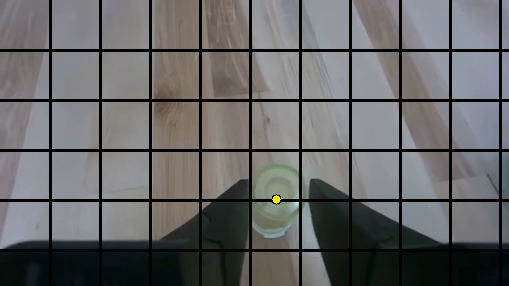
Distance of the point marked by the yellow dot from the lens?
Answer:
About 10.1cm.
